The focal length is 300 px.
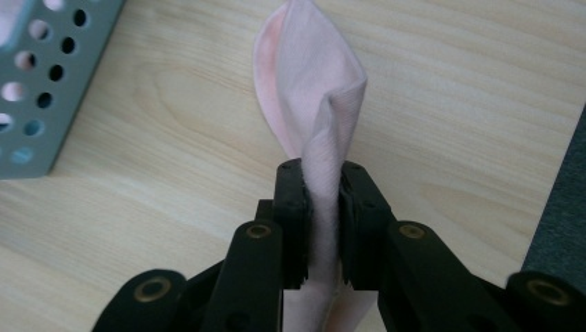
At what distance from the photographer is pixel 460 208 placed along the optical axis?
0.150m

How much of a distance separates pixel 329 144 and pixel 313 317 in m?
0.055

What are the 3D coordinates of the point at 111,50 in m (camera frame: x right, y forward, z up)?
(-0.104, 0.171, 0.066)

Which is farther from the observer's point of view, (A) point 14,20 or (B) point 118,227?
(B) point 118,227

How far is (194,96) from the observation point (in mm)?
165

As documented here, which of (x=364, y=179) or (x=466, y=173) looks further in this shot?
(x=466, y=173)

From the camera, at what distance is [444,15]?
0.154 m

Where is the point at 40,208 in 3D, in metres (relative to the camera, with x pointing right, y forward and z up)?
(-0.145, 0.172, -0.024)

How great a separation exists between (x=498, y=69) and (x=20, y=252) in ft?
0.916

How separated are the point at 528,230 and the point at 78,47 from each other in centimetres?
24.5

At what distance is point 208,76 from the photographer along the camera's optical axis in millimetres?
165

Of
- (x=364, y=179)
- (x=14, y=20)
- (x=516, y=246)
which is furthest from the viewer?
(x=516, y=246)

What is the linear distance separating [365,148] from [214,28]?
10.6cm

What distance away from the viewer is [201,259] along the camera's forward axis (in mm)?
162

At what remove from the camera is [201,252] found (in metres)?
0.162

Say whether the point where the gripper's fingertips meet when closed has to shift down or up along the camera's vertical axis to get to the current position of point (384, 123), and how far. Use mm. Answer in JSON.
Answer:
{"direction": "up", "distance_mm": 28}

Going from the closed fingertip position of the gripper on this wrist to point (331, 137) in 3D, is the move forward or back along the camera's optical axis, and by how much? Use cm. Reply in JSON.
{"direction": "back", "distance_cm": 2.8}

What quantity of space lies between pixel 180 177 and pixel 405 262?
5.27 inches

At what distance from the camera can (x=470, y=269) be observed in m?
0.148

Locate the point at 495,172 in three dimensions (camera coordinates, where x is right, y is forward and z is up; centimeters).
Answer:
(10.1, 14.9, -0.3)

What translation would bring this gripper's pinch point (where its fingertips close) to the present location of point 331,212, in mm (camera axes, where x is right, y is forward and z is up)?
(2, -25, -7)

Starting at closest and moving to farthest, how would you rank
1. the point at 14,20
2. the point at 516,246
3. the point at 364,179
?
the point at 364,179
the point at 14,20
the point at 516,246

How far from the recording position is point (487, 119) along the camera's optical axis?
0.150 meters

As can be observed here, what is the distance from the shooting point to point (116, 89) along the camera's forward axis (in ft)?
0.558

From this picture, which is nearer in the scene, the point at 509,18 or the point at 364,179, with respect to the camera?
the point at 364,179

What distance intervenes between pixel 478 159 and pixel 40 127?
22.3 centimetres

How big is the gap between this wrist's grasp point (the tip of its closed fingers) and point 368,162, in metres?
0.053
